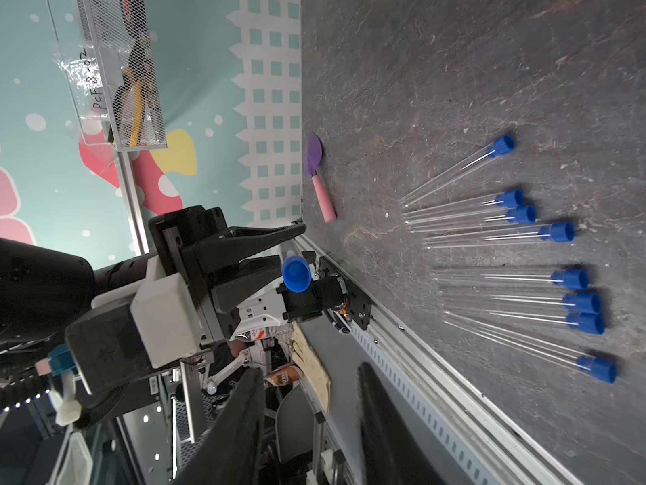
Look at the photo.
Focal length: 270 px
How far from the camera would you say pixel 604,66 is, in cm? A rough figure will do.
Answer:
It's 21 centimeters away.
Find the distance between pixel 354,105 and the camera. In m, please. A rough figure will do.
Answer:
About 0.47 meters.
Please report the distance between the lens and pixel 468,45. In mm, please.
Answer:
I'd say 288 millimeters.
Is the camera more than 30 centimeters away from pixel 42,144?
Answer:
yes
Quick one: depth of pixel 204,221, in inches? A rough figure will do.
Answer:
It's about 9 inches away.
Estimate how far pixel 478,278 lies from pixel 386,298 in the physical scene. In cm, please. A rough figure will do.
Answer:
approx 18 centimeters
